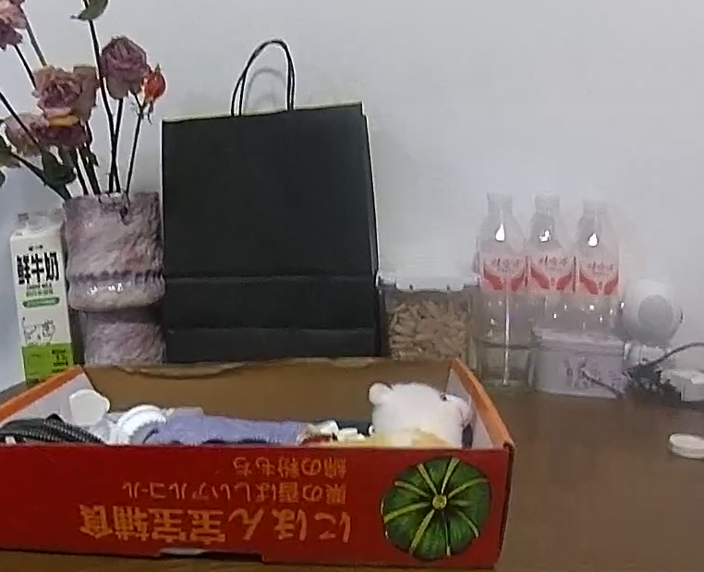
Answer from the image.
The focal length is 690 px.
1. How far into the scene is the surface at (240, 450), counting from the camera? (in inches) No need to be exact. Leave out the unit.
13
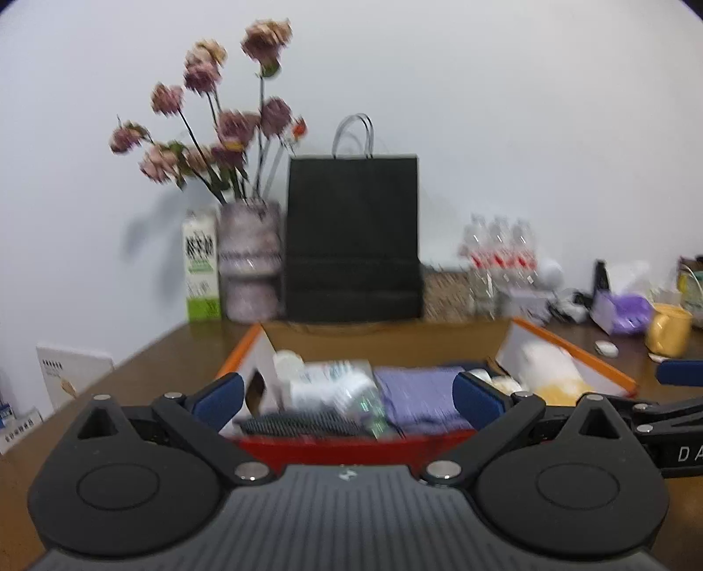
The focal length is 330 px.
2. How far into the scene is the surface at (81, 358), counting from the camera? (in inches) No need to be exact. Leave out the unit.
30
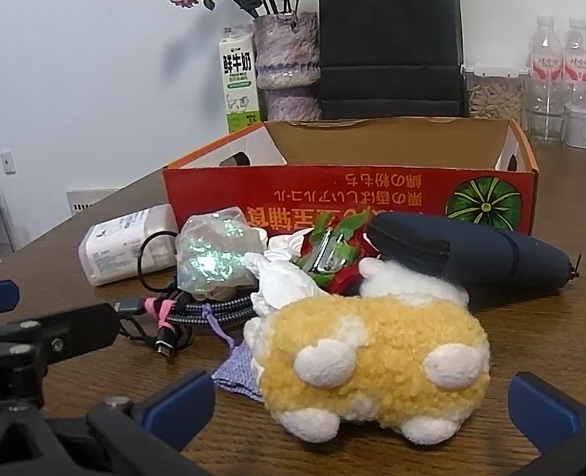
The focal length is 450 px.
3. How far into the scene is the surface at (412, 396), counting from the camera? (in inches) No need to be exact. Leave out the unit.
6
